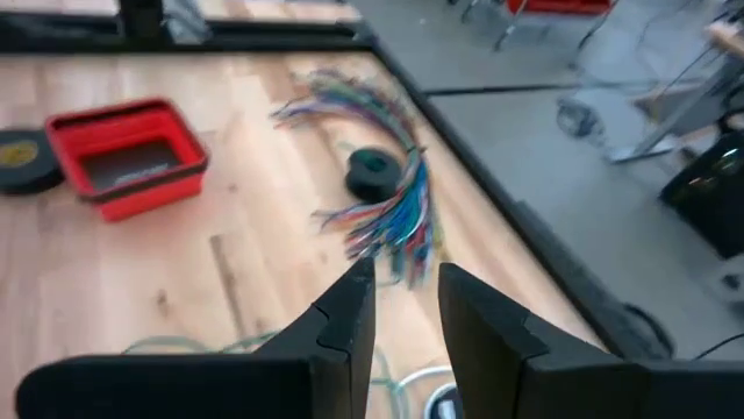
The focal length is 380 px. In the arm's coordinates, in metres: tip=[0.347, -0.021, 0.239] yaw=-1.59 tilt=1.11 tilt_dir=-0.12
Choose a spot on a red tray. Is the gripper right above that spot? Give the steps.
Red tray: at (130, 153)
Where the gripper would land: below the picture
Error right in the picture ≈ -0.235 m
Error up in the picture ≈ 0.258 m
Picture right, in the arm's axes = (cos(yaw), sin(yaw)) = (cos(-1.59), sin(-1.59)) = (-0.019, -1.000)
Picture up, in the arm's axes = (-sin(yaw), cos(yaw)) = (1.000, -0.019)
Move = error right × picture right + error up × picture up = -0.235 × (-0.019, -1.000) + 0.258 × (1.000, -0.019) = (0.262, 0.230) m
New position = tip + move = (0.347, -0.021) + (0.262, 0.230) = (0.609, 0.209) m
Length of the move = √(0.262² + 0.230²) = 0.349 m
Lined up (within 0.02 m)? 0.349 ≥ 0.02, so no
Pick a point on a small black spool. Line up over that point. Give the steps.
Small black spool: at (373, 176)
Where the gripper would land: below the picture
Error right in the picture ≈ 0.031 m
Error up in the picture ≈ 0.270 m
Picture right, in the arm's axes = (cos(yaw), sin(yaw)) = (cos(-1.59), sin(-1.59)) = (-0.019, -1.000)
Picture up, in the arm's axes = (-sin(yaw), cos(yaw)) = (1.000, -0.019)
Move = error right × picture right + error up × picture up = 0.031 × (-0.019, -1.000) + 0.270 × (1.000, -0.019) = (0.269, -0.036) m
New position = tip + move = (0.347, -0.021) + (0.269, -0.036) = (0.616, -0.057) m
Length of the move = √(0.269² + (-0.036)²) = 0.271 m
Already lined up (within 0.02 m)? 0.271 ≥ 0.02, so no
